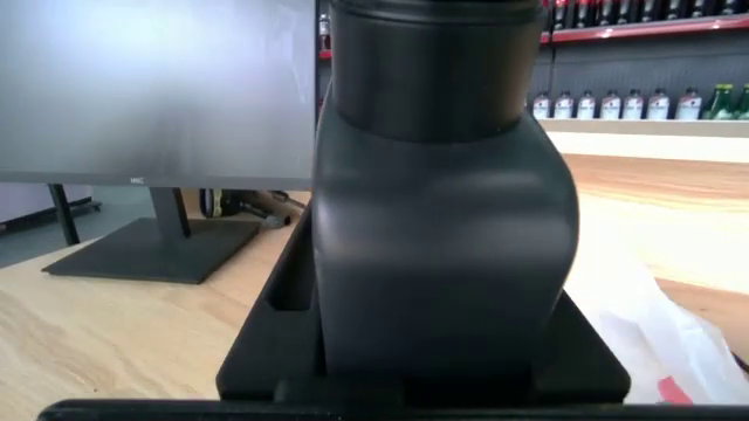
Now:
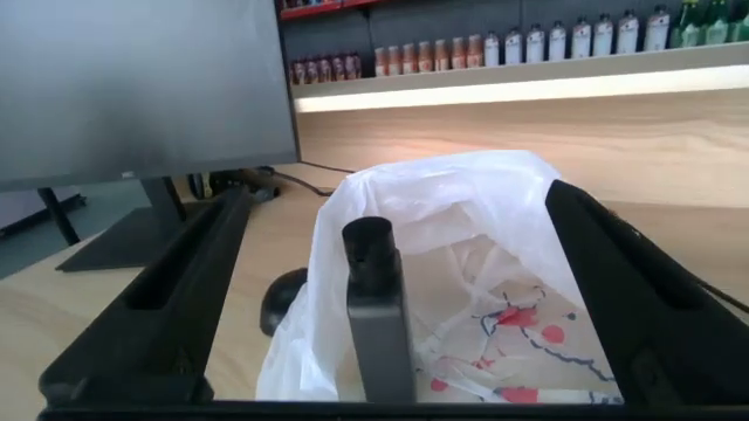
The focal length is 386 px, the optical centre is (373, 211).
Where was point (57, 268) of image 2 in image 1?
[44, 269]
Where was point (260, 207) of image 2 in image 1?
[267, 233]
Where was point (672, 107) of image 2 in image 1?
[731, 181]
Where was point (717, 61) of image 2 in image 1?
out of view
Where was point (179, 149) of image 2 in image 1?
[194, 161]
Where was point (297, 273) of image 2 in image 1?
hidden
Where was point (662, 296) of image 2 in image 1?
on the gripper
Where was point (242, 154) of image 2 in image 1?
[258, 175]
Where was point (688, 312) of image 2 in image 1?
on the gripper
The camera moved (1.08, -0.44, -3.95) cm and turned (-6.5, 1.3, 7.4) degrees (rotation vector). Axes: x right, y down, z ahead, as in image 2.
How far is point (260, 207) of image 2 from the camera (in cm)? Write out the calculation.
In image 1: (267, 233)
Lens distortion: small
Without the rotation = (267, 233) rotated by (6.5, -1.3, -7.4) degrees = (259, 203)
Parallax in y = 203 - 207 = -4 px, too small to triangulate
Depth by eye ≈ 66.5 cm
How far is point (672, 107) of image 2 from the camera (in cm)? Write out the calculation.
In image 1: (731, 181)
Lens distortion: small
Without the rotation = (731, 181) rotated by (6.5, -1.3, -7.4) degrees = (713, 92)
Parallax in x = 713 - 672 = 41 px
Pixels from centre = 713 - 373 = 340 px
Depth = (focal length · move right - pixels from centre · move ahead) / parallax = (386 · 1.08 - 340 · (-3.95)) / 41 = (416.88 - (-1343)) / 41 = 1759.88 / 41 = 42.9 cm
